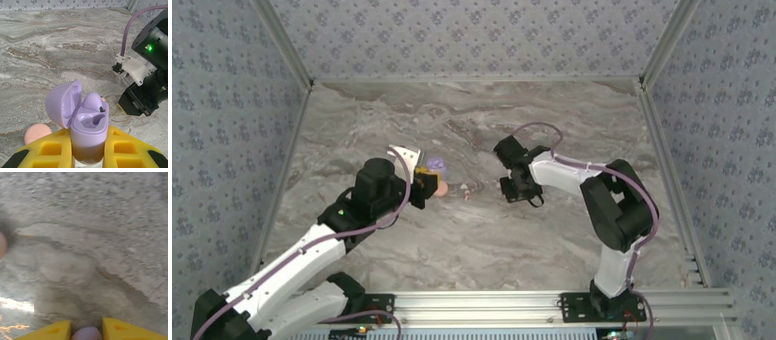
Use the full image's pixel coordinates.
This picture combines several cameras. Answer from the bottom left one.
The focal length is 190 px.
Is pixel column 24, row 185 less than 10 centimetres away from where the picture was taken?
Yes
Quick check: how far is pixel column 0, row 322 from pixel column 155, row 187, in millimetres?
Around 96 millimetres
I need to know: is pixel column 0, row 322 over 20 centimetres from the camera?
No
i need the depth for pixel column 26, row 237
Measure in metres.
Around 0.083 metres
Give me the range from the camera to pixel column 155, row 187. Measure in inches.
Around 3.1 inches
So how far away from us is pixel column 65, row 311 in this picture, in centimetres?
Around 9.2 centimetres
